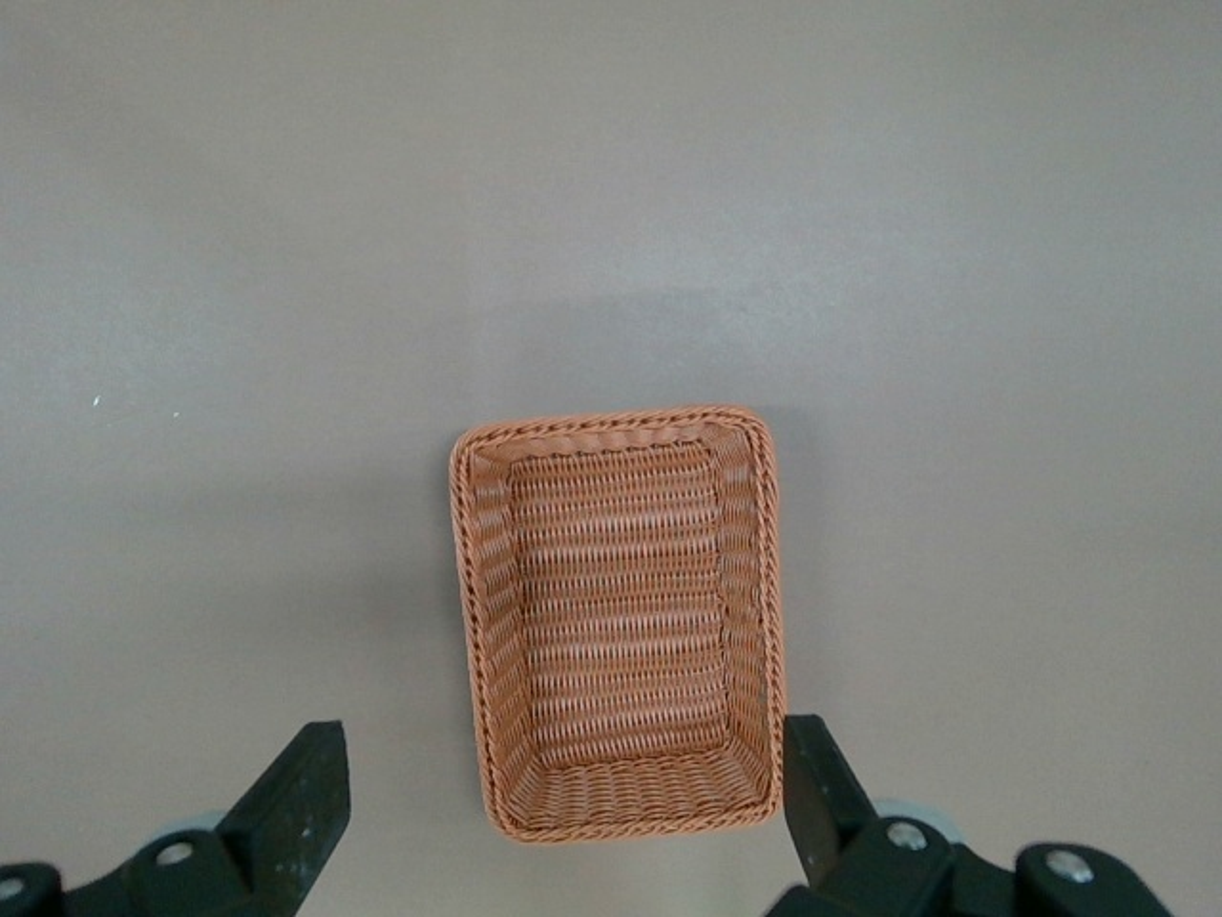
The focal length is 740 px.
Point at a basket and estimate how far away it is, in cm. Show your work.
Location: (617, 533)
Endpoints: (608, 415), (640, 836)
Size in the image = √((640 - 608)² + (836 - 415)²) = 422 px
Physical size ≈ 32.4 cm
Distance from the camera = focal length · physical size / size in the image = 740 · 32.4 / 422 = 56.8 cm
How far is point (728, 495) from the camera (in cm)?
59.6
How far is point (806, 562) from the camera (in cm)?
62.1
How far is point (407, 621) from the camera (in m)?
0.624
